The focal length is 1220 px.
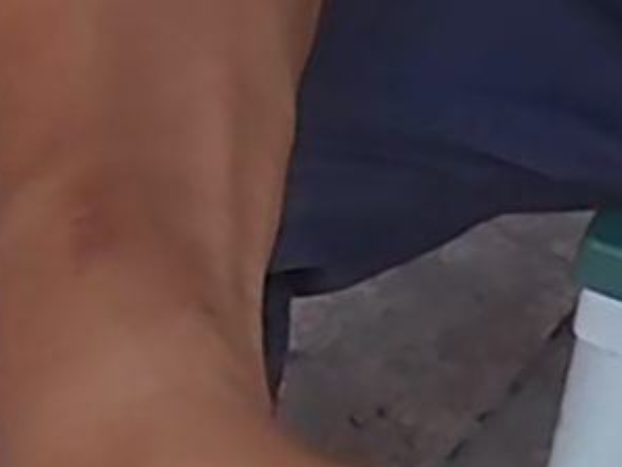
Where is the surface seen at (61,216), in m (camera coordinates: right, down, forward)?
(-0.038, -0.003, 0.181)

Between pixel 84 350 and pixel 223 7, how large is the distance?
0.09 meters

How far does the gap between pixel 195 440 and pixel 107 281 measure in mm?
29

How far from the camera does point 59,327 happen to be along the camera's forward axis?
0.17 m

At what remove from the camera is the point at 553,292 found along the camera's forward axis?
85.7cm

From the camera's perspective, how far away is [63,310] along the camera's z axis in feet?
0.56

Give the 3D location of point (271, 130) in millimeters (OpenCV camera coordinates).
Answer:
(-8, -19, 228)

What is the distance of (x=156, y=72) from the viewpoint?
20.9 centimetres

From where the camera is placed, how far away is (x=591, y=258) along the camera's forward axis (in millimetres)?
497

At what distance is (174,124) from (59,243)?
3.6 cm

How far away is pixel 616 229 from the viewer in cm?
49.1

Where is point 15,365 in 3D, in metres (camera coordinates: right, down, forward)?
(-0.043, 0.019, 0.174)

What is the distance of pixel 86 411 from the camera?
163 mm

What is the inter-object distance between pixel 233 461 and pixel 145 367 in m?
0.02

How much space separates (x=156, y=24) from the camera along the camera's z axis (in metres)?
0.22

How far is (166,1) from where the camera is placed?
8.66 inches
